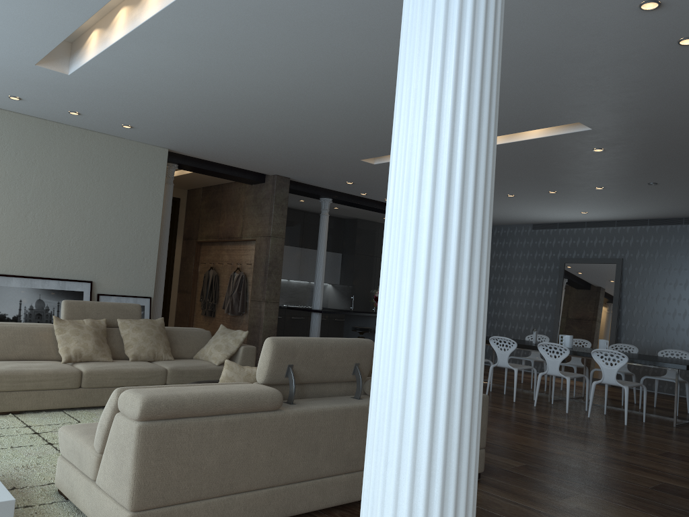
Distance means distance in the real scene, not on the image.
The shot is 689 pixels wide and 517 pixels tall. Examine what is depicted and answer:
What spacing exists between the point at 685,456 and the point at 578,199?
4.76 metres

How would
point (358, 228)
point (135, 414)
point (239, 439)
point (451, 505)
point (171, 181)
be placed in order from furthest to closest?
point (358, 228) > point (171, 181) > point (239, 439) > point (135, 414) > point (451, 505)

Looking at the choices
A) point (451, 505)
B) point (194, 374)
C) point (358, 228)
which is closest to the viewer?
point (451, 505)

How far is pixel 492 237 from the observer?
12938mm

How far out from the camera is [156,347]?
607 centimetres

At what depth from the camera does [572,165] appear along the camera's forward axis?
7.25 meters

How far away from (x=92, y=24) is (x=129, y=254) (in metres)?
3.38

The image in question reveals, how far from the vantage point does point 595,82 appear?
4616 mm

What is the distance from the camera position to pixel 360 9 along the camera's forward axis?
3756 millimetres

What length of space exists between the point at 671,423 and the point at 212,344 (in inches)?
215

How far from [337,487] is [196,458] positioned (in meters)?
0.91

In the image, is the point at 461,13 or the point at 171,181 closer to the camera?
the point at 461,13

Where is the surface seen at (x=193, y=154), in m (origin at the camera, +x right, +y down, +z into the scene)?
(-2.10, -1.45, 8.30)

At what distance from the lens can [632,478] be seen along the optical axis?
4520mm

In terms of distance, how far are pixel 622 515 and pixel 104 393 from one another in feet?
13.9

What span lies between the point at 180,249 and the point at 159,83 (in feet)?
20.4

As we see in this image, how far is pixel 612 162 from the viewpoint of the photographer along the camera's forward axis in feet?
22.8

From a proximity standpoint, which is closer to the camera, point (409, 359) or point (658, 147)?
point (409, 359)

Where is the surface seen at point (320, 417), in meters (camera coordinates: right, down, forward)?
(-0.13, 0.85, 3.18)

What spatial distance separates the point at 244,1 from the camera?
12.4 feet

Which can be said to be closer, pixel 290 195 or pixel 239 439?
pixel 239 439

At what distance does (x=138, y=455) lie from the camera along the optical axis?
8.29 feet

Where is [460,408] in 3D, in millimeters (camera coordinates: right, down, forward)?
(169, 218, 870)
